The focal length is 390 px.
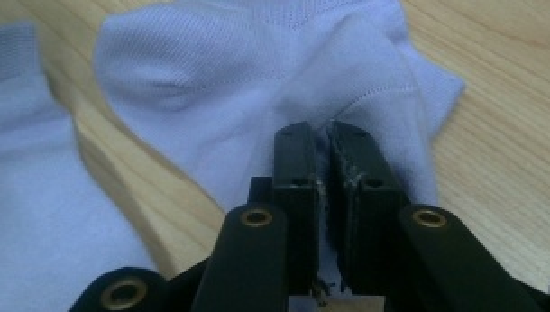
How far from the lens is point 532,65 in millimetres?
129

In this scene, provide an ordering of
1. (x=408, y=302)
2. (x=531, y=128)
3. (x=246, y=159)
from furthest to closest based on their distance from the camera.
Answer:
1. (x=531, y=128)
2. (x=246, y=159)
3. (x=408, y=302)

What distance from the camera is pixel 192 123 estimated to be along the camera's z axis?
10.2 cm

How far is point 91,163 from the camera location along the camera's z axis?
11.9 cm

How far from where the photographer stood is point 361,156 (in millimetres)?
80

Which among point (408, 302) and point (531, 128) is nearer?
point (408, 302)

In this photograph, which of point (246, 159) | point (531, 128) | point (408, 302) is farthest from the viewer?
point (531, 128)

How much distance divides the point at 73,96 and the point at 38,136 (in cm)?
1.7

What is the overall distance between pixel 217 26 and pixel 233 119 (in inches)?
0.94

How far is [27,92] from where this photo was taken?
113 mm

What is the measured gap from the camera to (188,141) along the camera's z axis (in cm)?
10.2

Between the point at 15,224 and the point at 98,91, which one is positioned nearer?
the point at 15,224

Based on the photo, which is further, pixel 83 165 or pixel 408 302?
pixel 83 165

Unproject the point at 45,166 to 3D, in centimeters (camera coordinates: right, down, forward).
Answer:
(-6.3, 0.3, 10.9)

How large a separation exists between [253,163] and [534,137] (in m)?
0.090

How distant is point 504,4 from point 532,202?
74mm

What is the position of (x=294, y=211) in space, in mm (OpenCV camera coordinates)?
(4, 10, 73)

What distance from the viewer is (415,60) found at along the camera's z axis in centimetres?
11.2

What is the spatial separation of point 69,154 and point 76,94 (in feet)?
0.089

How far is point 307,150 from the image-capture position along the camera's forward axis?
83 millimetres

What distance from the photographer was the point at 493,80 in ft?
0.419

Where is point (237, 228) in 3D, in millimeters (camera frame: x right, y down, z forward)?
(-6, 12, 67)

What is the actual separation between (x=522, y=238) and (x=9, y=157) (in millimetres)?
148
